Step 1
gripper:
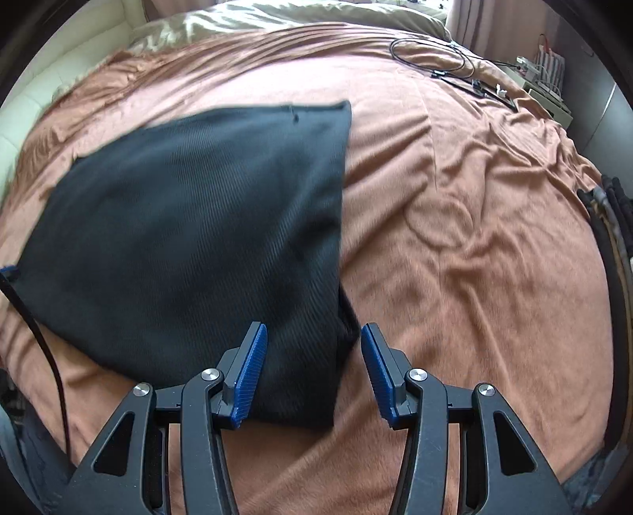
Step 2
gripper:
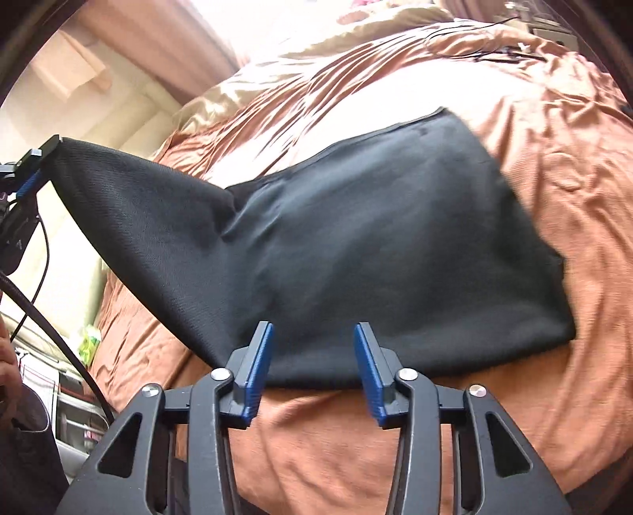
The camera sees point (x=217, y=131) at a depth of 78.6 cm.
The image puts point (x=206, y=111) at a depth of 92.5 cm.
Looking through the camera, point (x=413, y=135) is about 22.1 cm away.
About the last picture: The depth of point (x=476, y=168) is 15.6 cm.
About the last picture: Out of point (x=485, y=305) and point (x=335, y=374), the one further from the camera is point (x=335, y=374).
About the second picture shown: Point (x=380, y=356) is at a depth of 8.4 cm.
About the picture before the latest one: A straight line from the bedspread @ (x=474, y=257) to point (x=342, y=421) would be 13.9 cm long.
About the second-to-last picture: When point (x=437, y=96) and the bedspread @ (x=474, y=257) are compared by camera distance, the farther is point (x=437, y=96).
